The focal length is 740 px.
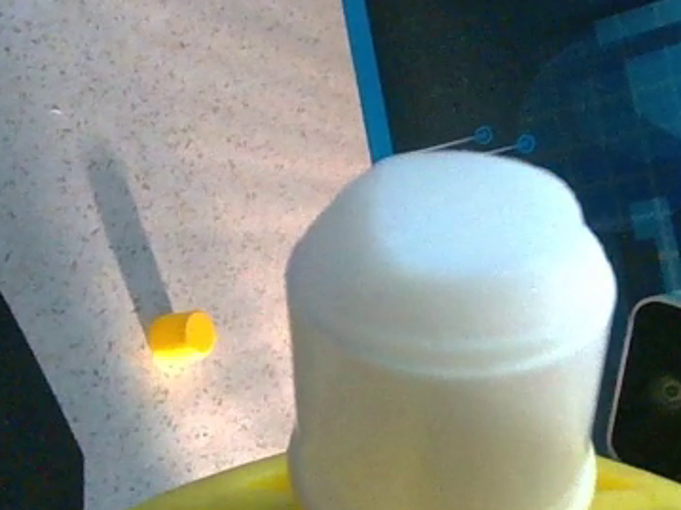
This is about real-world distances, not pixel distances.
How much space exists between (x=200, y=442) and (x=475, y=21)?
0.49 meters

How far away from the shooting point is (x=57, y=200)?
37.1 cm

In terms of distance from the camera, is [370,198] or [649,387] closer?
[370,198]

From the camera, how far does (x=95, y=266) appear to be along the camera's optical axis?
0.38 m

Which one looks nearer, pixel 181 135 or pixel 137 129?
pixel 137 129

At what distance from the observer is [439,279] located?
44mm

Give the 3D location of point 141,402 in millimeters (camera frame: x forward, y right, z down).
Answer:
(392, -100, 75)

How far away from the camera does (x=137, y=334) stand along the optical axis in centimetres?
39.9

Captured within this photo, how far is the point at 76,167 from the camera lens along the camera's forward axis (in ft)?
1.26

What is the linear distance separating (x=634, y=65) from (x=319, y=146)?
294 mm

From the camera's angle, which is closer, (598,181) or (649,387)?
(649,387)

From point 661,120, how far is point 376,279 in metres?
0.66

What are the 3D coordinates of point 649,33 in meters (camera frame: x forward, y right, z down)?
(0.626, 0.276, -0.199)

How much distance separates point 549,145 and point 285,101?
26.0 cm

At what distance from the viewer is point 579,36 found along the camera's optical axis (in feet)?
2.16

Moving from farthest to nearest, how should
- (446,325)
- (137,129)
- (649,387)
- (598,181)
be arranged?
1. (598,181)
2. (137,129)
3. (649,387)
4. (446,325)

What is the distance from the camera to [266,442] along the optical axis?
1.554ft

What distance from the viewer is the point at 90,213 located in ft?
1.27

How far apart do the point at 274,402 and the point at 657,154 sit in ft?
1.30

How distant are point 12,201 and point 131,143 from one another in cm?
8.7

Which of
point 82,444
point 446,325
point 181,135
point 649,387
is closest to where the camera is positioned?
point 446,325

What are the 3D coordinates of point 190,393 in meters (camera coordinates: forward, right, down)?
(0.424, -0.082, 0.076)

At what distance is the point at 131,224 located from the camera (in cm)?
40.9
